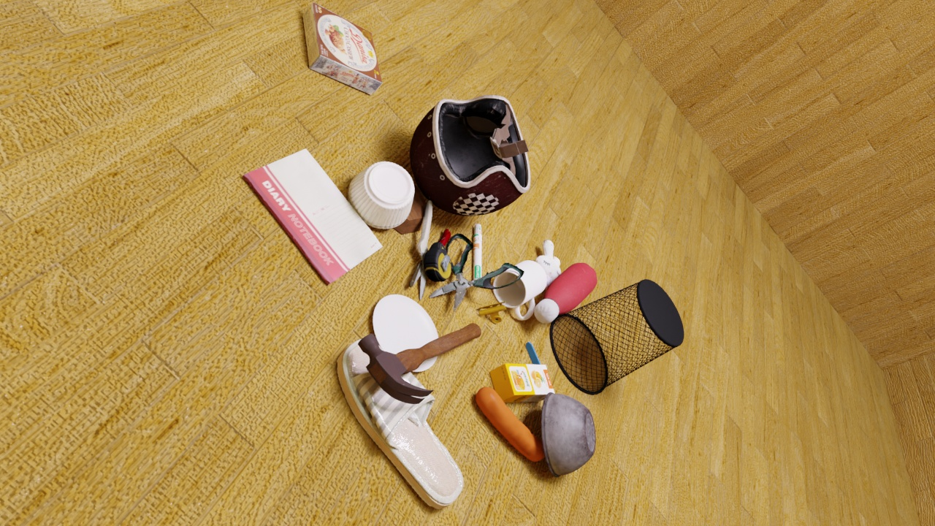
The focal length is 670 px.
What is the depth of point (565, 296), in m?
1.347
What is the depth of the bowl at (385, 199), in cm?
114.6
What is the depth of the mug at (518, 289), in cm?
132.7
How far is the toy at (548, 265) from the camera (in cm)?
146.7
